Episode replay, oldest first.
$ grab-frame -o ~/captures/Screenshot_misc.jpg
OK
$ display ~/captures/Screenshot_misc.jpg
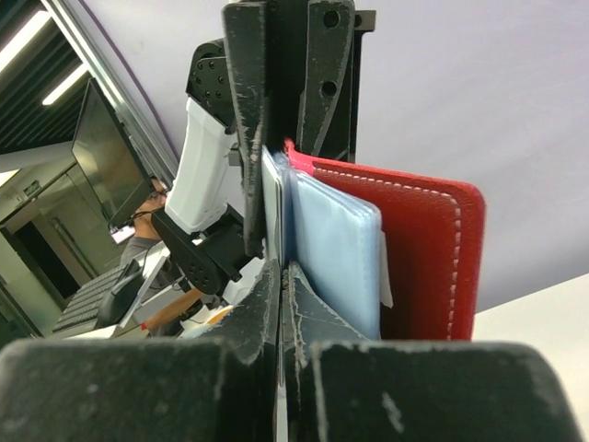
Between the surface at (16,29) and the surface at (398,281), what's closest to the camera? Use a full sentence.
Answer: Between the surface at (16,29) and the surface at (398,281), the one more in the foreground is the surface at (398,281).
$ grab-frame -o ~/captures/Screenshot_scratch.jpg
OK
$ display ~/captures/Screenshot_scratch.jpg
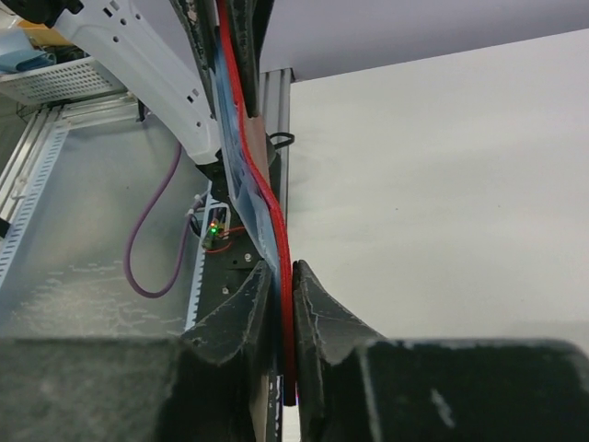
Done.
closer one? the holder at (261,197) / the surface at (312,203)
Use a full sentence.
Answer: Of the holder at (261,197) and the surface at (312,203), nearest the camera position is the holder at (261,197).
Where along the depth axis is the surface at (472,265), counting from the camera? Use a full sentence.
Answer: The camera depth at the surface at (472,265) is 18.5 inches.
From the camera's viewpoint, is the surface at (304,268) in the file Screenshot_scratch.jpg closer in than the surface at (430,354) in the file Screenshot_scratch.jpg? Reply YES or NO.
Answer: NO
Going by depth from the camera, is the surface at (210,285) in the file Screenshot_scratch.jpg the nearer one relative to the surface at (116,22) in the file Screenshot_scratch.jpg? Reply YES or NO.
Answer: NO
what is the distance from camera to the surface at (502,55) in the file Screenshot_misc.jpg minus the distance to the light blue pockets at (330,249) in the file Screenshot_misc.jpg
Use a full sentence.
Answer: The distance from the camera to the surface at (502,55) in the file Screenshot_misc.jpg minus the distance to the light blue pockets at (330,249) in the file Screenshot_misc.jpg comes out to 19.0 inches.
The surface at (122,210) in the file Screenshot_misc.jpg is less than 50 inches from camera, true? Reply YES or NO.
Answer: YES
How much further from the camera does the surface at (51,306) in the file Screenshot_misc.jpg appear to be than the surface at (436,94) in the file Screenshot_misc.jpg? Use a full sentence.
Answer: The additional distance from the camera to the surface at (51,306) in the file Screenshot_misc.jpg, beyond the surface at (436,94) in the file Screenshot_misc.jpg, is 171.4 inches.
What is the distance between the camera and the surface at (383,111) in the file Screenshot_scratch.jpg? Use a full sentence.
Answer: Along the camera's viewing axis, the surface at (383,111) in the file Screenshot_scratch.jpg is 24.9 inches out.
